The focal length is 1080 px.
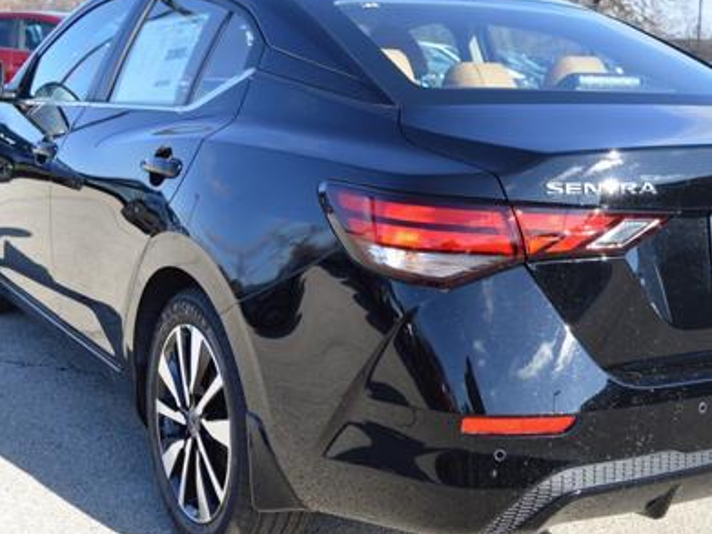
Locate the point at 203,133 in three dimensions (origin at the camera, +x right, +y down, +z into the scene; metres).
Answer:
(-0.43, -0.37, 3.05)

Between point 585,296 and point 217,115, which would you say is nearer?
point 585,296

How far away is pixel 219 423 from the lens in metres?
2.92

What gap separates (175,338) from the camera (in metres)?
3.12

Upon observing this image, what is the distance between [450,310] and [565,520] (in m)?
0.57

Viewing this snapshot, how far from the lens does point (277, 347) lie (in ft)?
8.55

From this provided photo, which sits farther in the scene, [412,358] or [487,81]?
[487,81]

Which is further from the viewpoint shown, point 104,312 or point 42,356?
point 42,356

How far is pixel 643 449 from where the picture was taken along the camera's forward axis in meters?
2.37

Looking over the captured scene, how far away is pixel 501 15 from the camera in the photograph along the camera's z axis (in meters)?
3.51

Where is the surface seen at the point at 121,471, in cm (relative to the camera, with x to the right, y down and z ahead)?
(-78, 68, 369)

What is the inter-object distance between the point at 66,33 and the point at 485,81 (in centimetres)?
236

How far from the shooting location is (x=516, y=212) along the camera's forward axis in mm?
2274

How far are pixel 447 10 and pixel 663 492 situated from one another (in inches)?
67.1

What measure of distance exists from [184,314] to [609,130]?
1275 millimetres

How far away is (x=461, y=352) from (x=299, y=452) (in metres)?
0.54

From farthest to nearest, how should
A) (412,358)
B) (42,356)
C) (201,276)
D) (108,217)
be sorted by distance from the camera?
(42,356)
(108,217)
(201,276)
(412,358)

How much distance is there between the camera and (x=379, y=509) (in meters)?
2.47

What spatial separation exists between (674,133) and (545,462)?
0.84 m

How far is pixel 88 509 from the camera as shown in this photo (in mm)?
3395

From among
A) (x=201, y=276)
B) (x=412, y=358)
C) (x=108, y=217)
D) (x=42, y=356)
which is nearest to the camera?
(x=412, y=358)

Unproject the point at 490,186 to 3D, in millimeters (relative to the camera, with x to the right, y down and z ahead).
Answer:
(288, -171, 2289)

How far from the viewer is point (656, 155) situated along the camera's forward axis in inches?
93.9
